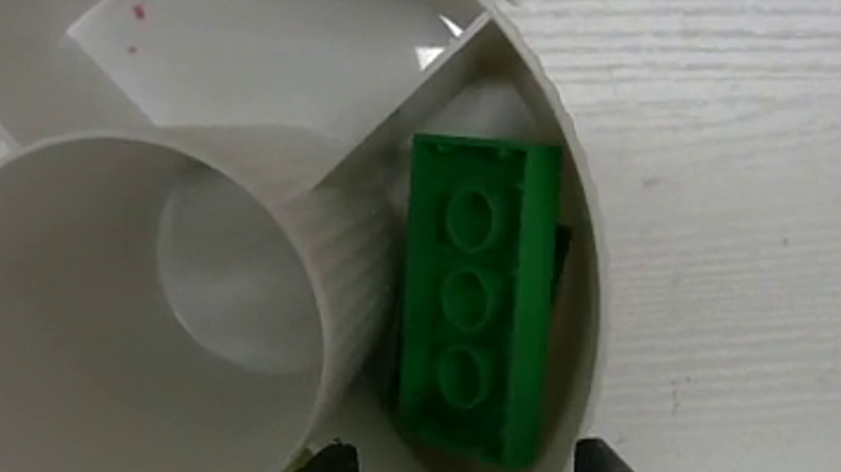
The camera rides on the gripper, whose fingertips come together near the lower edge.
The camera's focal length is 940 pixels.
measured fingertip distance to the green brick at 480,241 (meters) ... 0.047
